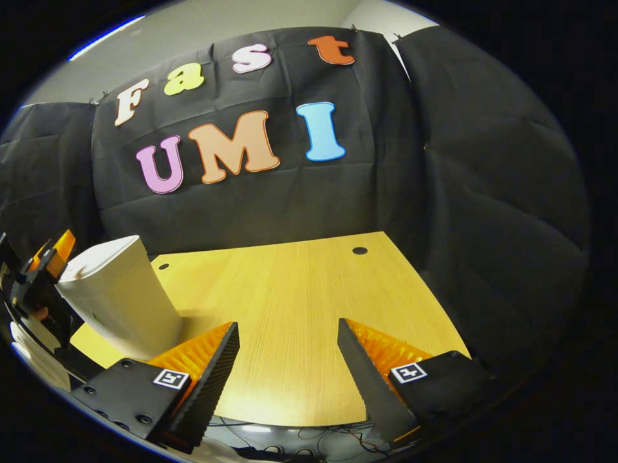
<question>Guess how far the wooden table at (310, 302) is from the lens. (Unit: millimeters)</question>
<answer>467</answer>
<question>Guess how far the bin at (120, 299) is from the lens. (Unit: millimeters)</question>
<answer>225</answer>
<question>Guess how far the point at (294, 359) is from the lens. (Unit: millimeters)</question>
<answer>305</answer>
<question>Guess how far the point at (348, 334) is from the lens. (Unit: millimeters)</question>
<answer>124</answer>
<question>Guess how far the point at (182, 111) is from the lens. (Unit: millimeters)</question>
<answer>721</answer>
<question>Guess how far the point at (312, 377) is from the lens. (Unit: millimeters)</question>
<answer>261</answer>
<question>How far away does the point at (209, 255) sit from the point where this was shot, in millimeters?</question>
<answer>807</answer>
